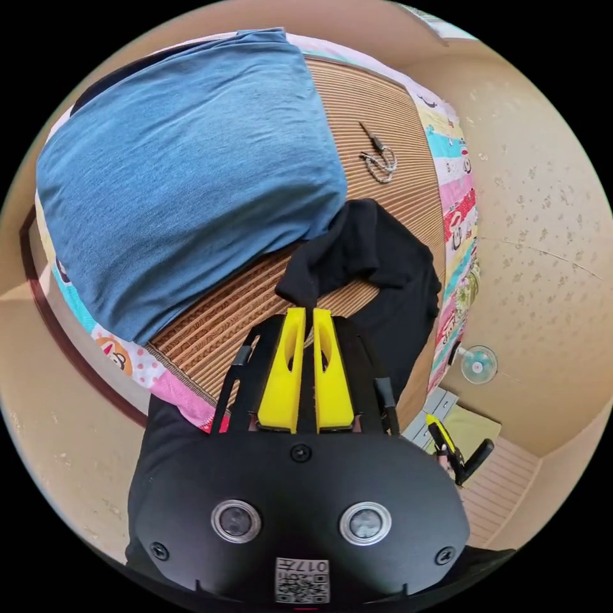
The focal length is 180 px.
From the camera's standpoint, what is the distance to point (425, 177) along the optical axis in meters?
0.435

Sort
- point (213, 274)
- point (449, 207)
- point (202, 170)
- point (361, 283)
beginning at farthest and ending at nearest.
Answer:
point (449, 207) > point (361, 283) > point (213, 274) > point (202, 170)

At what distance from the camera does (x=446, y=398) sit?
2258 mm

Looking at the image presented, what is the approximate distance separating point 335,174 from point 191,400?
439 millimetres

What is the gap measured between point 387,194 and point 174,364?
1.903 feet

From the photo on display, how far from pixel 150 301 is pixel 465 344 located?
2685mm

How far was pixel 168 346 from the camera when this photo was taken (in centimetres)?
22.5

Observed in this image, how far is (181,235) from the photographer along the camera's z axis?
0.472 feet

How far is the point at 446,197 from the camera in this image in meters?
0.567

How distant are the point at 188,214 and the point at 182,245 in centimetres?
3.3

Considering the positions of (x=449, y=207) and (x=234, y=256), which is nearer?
(x=234, y=256)

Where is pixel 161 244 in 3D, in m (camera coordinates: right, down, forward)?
(-0.145, -0.067, 0.134)

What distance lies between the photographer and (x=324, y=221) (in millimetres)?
263

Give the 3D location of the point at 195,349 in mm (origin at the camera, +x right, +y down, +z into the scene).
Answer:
(-183, 59, 253)

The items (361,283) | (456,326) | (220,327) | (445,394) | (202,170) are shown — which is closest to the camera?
(202,170)

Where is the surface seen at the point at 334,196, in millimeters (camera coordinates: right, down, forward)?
(38, -175, 236)

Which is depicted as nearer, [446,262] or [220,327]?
[220,327]

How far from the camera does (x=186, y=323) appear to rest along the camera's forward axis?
232mm

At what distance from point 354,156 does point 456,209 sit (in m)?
0.827

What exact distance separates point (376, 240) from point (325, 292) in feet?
0.581

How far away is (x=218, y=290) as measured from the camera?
0.809 feet

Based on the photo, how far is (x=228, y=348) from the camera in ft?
0.937

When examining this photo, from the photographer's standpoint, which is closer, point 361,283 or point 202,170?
point 202,170
